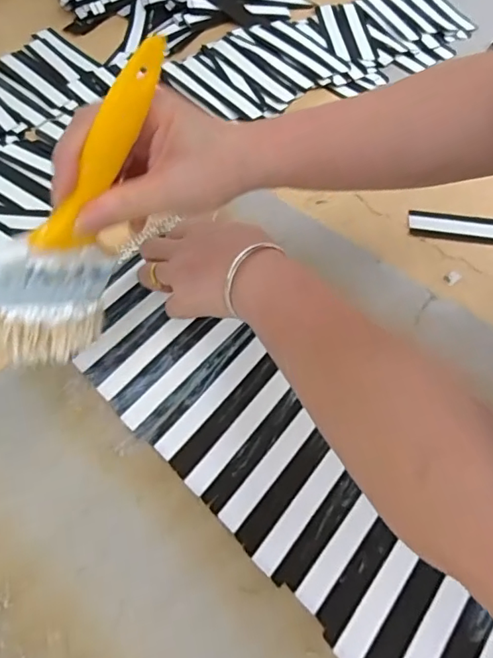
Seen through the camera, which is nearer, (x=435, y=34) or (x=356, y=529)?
(x=356, y=529)

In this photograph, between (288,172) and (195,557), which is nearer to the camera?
(288,172)

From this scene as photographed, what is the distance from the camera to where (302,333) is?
1.021 feet

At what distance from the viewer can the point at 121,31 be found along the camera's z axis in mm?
641

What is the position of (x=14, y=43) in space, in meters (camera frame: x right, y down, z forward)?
(-0.313, -0.382, 0.611)

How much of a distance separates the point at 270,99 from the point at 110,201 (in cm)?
37.8

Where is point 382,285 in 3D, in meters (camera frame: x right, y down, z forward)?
(0.118, -0.044, 0.463)

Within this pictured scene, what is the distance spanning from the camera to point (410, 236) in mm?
497

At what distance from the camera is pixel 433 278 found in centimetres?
47.7

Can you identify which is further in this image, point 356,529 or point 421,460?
point 356,529

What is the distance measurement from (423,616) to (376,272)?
24.0 cm

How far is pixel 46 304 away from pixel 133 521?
17.1 centimetres

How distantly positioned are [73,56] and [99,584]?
0.570 m

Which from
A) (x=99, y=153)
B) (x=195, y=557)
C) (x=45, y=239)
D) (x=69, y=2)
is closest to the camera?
(x=99, y=153)

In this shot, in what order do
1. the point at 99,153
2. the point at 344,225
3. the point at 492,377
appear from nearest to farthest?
1. the point at 99,153
2. the point at 492,377
3. the point at 344,225

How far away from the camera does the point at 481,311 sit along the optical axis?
18.31 inches

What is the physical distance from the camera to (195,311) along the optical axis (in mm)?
401

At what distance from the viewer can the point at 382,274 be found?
1.545ft

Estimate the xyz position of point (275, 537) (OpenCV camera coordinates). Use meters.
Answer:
(0.018, 0.128, 0.390)

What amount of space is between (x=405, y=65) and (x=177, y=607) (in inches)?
23.87

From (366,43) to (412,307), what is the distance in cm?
40.1

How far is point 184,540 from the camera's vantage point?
0.384 metres

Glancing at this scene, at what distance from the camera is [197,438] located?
0.413 m
